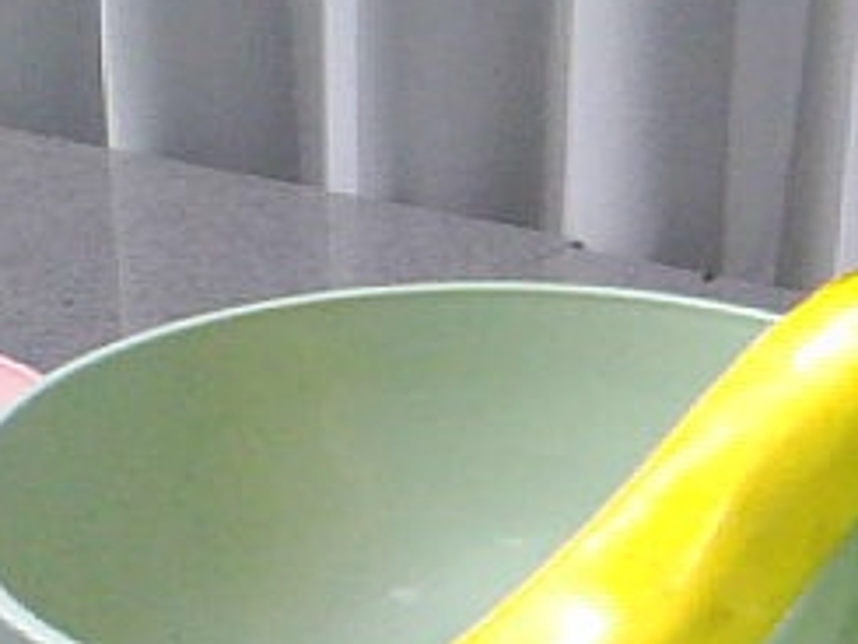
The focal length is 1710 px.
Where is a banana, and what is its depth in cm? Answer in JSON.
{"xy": [646, 610], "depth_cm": 32.8}
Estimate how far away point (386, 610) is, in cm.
39.0
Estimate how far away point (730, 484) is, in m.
0.34
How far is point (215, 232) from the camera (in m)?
0.77
